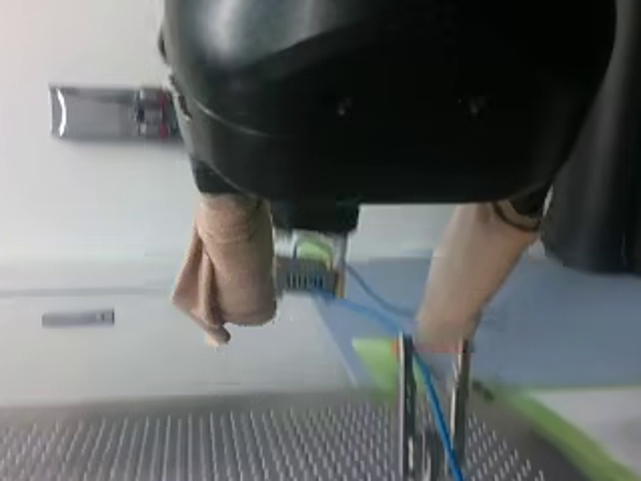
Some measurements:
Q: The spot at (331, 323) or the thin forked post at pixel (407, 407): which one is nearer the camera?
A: Pretty sure it's the thin forked post at pixel (407, 407).
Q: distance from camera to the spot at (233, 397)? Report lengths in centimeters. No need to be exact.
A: Around 64 cm.
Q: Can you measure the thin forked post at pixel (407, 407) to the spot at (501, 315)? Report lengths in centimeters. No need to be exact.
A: Roughly 75 cm.
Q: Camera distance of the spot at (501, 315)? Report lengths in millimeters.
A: Depth: 973 mm.
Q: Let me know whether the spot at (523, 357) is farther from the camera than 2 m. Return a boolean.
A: false
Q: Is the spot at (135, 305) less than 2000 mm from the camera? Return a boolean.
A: true
